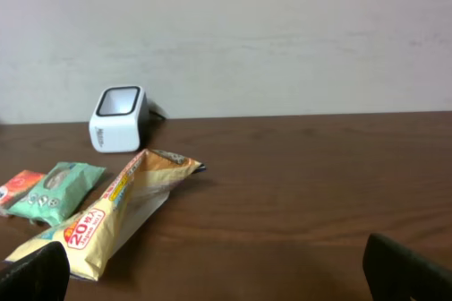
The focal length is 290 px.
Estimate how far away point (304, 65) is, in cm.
55.1
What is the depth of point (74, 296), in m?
0.278
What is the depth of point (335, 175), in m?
0.408
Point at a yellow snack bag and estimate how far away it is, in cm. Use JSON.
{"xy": [92, 234], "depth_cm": 24.7}
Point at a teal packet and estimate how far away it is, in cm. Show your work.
Location: (48, 204)
Opposite edges: (31, 219), (90, 165)
Apparent size = √((90 - 31)² + (219 - 165)²) = 80 px
Real size ≈ 10.2 cm
Distance from the camera = focal length × real size / apparent size = 290 × 10.2 / 80 = 37.0 cm
